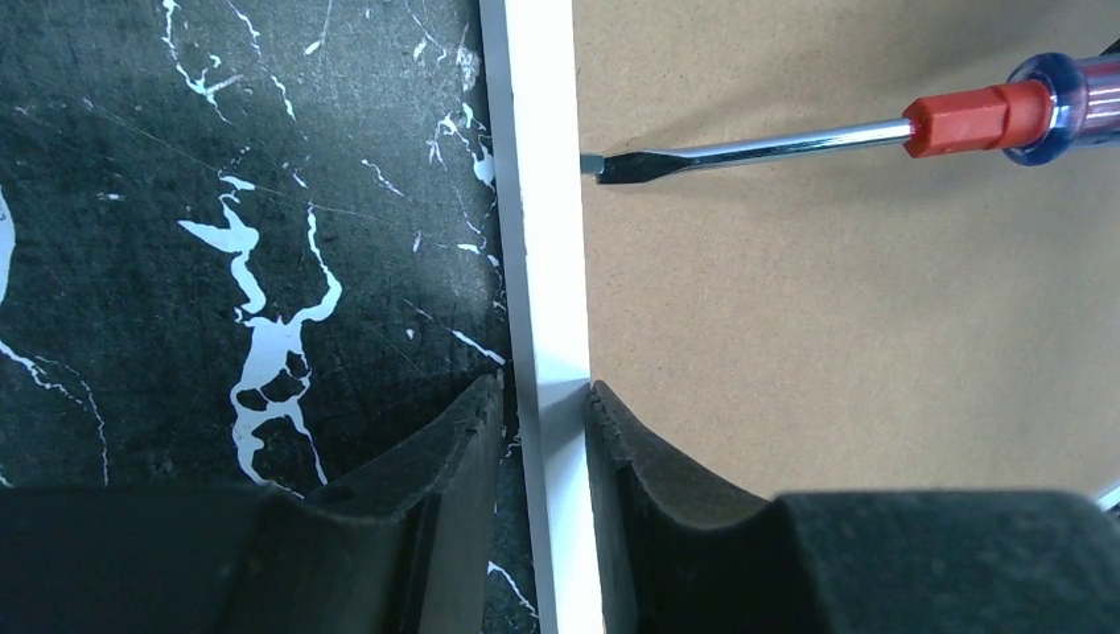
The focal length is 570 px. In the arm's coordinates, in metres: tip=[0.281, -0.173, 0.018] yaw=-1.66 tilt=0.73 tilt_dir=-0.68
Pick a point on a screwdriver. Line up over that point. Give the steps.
Screwdriver: at (978, 119)
Spot straight below the gripper: (540, 390)
Error right in the image ≈ 0.083 m
Error up in the image ≈ 0.068 m
Image right, in the arm's axes = (cos(yaw), sin(yaw)) = (cos(-1.66), sin(-1.66)) = (-0.089, -0.996)
Image up, in the arm's axes = (-sin(yaw), cos(yaw)) = (0.996, -0.089)
Move = error right * image right + error up * image up = 0.083 * (-0.089, -0.996) + 0.068 * (0.996, -0.089) = (0.060, -0.089) m
Goal = tip + move = (0.281, -0.173) + (0.060, -0.089) = (0.341, -0.262) m
Length of the move = sqrt(0.060^2 + (-0.089)^2) = 0.107 m
Lined up to begin with (within 0.02 m)? 0.107 >= 0.02, so no
